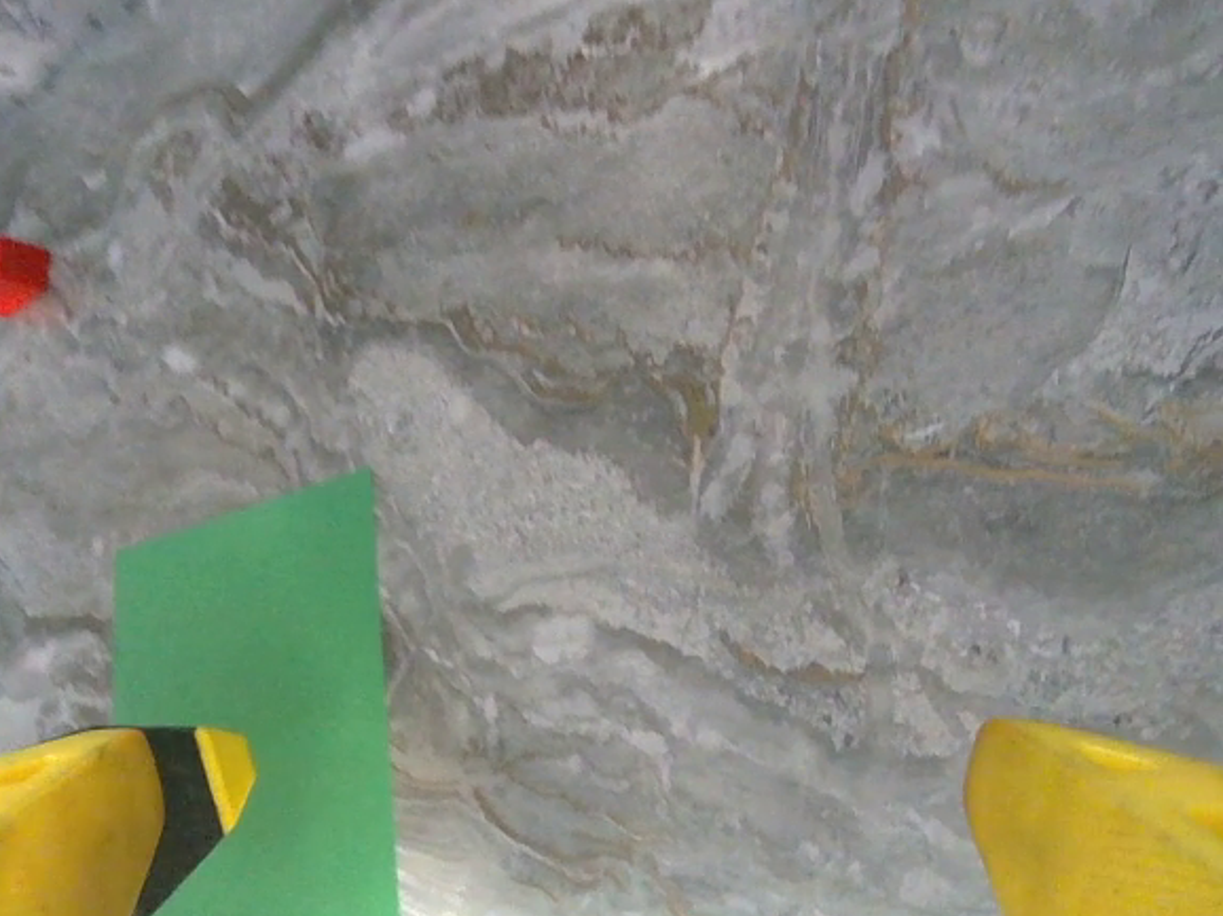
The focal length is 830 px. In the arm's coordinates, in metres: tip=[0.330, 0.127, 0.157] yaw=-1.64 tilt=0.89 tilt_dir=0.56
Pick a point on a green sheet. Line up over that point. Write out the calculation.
Green sheet: pixel (267, 688)
Going straight down, the gripper lands at: (900, 700)
Error right in the picture ≈ -0.252 m
Error up in the picture ≈ 0.003 m
Picture right, in the arm's axes = (cos(yaw), sin(yaw)) = (cos(-1.64), sin(-1.64)) = (-0.069, -0.998)
Picture up, in the arm's axes = (-sin(yaw), cos(yaw)) = (0.998, -0.069)
Move = error right × picture right + error up × picture up = -0.252 × (-0.069, -0.998) + 0.003 × (0.998, -0.069) = (0.020, 0.251) m
Target = tip + move = (0.330, 0.127) + (0.020, 0.251) = (0.350, 0.378) m
Distance to move = √(0.020² + 0.251²) = 0.252 m
Lined up before moving (within 0.02 m)? 0.252 ≥ 0.02, so no
